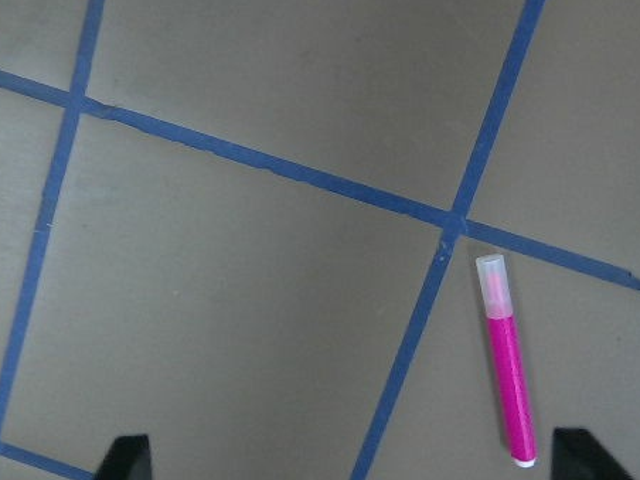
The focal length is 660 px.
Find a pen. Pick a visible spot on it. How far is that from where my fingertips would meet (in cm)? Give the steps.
Where the fingertips would meet: at (347, 446), depth ≈ 16.0 cm
Pen: at (492, 272), depth ≈ 38.5 cm
Forward = object depth - fingertip depth = 38.5 - 16.0 = 22.5 cm
Right of the fingertips ≈ 10.1 cm
Down from the fingertips ≈ -2.1 cm
Distance = √(forward² + right² + down²) = √(22.5² + 10.1² + (-2.1)²) = 24.8 cm
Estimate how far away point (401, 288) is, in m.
0.398
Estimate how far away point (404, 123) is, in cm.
38.0
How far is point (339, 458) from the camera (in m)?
0.421
